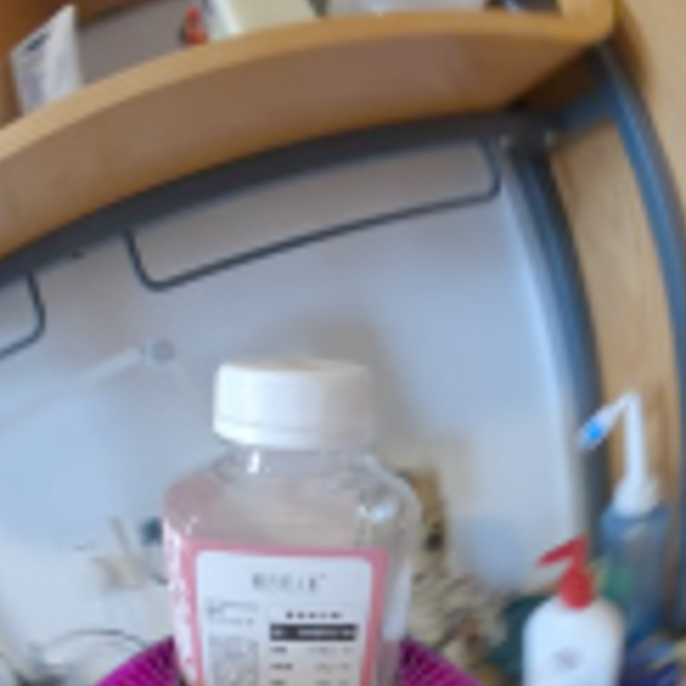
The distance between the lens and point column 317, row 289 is 47.3 cm.
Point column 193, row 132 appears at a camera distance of 26.0 cm.
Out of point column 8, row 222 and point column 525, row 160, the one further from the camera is point column 525, row 160.
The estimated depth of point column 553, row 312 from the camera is 48.2 cm.
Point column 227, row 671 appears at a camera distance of 9.0 cm.
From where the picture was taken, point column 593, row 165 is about 38.5 cm away.
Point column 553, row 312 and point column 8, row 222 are 48.6 cm apart.
